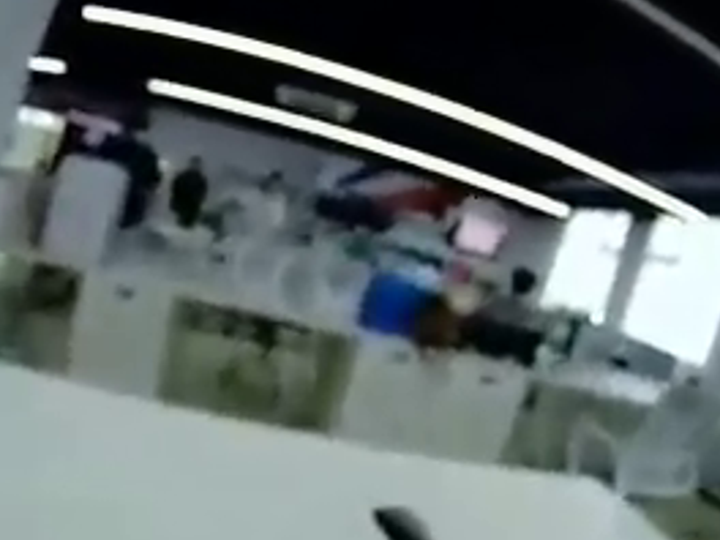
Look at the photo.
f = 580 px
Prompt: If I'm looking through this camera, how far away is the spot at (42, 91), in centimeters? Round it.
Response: 562 cm.

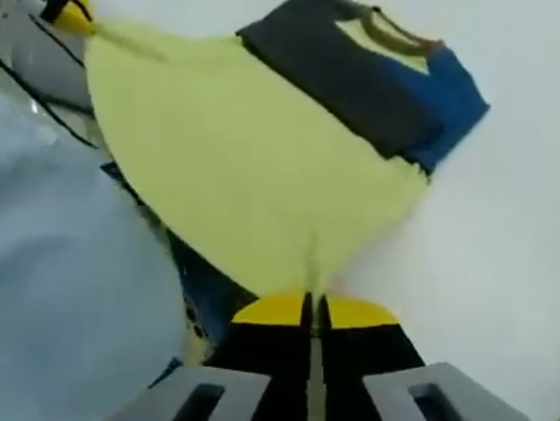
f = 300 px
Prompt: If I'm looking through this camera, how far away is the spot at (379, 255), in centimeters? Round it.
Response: 28 cm.

